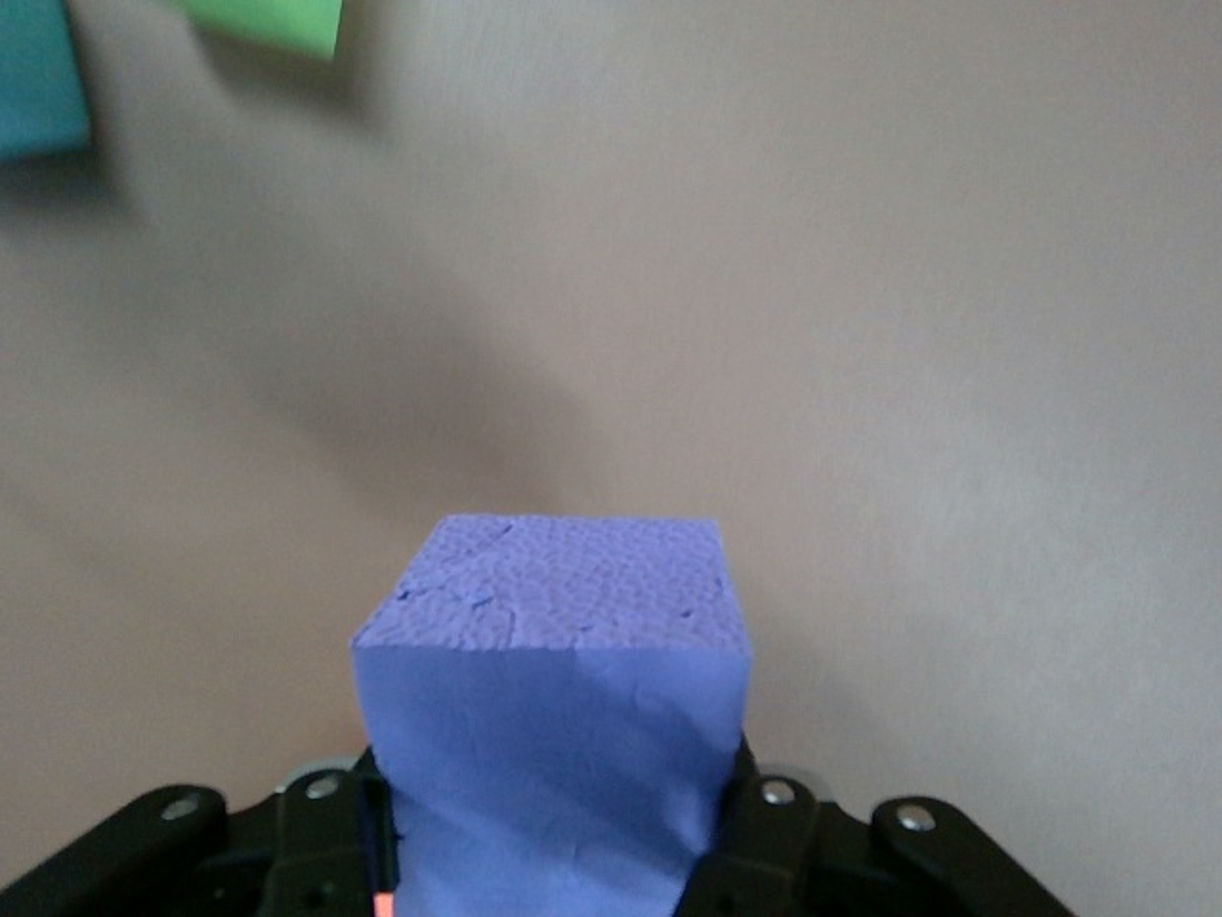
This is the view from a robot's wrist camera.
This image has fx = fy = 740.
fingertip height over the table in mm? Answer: 141 mm.
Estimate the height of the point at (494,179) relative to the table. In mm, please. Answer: 0 mm.
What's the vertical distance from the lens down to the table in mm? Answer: 290 mm.
